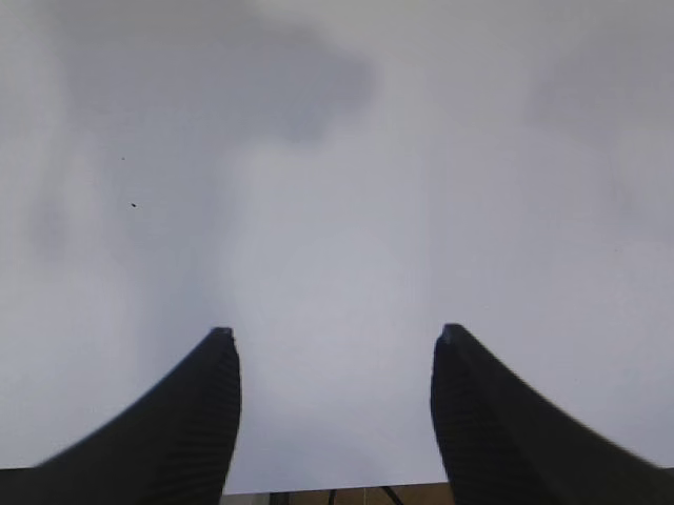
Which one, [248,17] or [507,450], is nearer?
[507,450]

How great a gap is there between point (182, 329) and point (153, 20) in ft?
0.58

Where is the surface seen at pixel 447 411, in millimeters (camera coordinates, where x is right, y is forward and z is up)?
(22, 107, -37)

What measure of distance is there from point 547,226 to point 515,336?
0.07m

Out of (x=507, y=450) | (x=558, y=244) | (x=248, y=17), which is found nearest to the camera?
(x=507, y=450)

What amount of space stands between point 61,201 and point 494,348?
0.27 m

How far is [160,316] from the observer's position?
308mm

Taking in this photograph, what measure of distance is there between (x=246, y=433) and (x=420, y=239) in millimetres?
161

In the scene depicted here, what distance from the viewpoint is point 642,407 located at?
0.34 m

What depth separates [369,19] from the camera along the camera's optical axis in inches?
11.57

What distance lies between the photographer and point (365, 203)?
12.11 inches

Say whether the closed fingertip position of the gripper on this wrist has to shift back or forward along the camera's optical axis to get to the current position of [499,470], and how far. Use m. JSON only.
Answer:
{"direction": "back", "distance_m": 0.043}

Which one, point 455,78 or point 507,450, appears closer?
point 507,450

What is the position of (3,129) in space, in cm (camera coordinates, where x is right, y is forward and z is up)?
(-18.5, 28.8, 5.7)

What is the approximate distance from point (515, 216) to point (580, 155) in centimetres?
5.3

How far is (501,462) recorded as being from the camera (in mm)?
77

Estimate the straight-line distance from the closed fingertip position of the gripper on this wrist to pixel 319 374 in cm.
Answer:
20.8

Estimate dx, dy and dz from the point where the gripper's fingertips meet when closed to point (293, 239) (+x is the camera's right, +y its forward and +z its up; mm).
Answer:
(-26, 186, 22)

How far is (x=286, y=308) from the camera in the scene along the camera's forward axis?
31.3cm

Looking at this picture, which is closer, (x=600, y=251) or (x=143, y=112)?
(x=143, y=112)

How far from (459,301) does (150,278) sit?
18.7 centimetres

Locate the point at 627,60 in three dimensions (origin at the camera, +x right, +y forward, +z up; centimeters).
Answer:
(17.0, 30.7, 10.2)

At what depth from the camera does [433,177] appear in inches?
12.14

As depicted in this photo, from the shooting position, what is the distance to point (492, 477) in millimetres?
82

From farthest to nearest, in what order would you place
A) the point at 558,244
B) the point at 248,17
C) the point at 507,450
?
the point at 558,244, the point at 248,17, the point at 507,450

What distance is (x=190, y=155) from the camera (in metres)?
0.30

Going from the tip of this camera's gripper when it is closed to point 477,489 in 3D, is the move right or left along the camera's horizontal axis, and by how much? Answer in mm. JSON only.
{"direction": "right", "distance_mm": 25}
